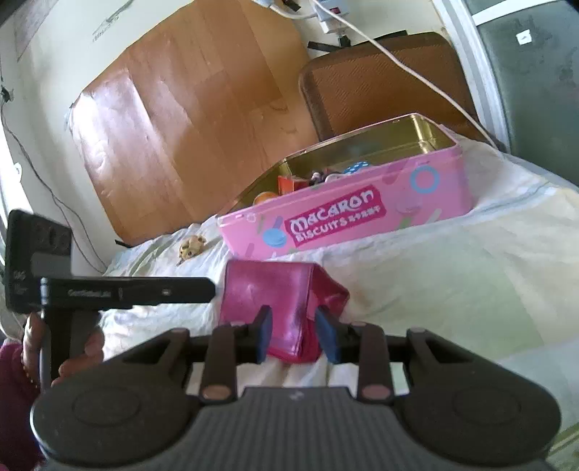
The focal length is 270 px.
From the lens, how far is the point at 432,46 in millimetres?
384

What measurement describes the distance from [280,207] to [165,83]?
0.50 m

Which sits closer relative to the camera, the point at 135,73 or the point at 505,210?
the point at 505,210

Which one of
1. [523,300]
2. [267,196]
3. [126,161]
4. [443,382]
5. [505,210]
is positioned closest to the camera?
[443,382]

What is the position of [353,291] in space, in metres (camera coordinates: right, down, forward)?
(0.044, 0.033, 0.199)

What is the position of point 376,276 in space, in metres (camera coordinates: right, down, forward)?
(0.063, 0.022, 0.203)

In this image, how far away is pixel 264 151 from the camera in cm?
57.7

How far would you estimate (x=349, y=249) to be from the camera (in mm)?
257

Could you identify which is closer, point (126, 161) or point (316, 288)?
point (316, 288)

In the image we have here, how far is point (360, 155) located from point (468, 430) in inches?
20.70

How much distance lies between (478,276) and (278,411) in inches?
6.61

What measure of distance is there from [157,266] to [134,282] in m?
0.39

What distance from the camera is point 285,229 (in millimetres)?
290

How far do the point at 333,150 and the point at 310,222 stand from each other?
0.30 metres

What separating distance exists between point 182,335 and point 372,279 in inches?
6.11

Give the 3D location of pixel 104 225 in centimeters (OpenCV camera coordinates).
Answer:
(-64.9, -8.0, 73.4)

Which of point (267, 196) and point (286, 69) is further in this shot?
point (286, 69)

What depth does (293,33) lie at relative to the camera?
1.373ft

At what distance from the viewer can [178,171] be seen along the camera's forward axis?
0.61 m

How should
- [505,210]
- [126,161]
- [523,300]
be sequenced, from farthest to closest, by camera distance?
[126,161], [505,210], [523,300]

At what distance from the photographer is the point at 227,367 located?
6.6 centimetres

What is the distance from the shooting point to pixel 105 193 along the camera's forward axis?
2.196 ft

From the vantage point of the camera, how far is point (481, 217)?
0.20m
